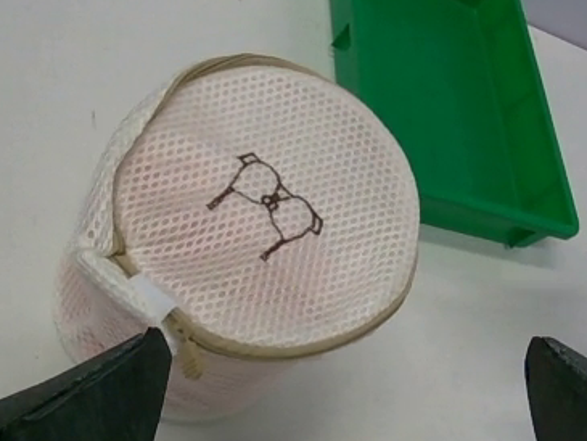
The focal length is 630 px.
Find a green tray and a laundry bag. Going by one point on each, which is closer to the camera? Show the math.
Green tray: at (431, 39), depth ≈ 72.2 cm
Laundry bag: at (250, 227), depth ≈ 30.9 cm
Depths: 30.9 < 72.2
Answer: laundry bag
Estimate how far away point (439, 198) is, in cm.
52.0
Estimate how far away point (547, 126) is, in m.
0.666
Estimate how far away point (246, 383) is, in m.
0.352
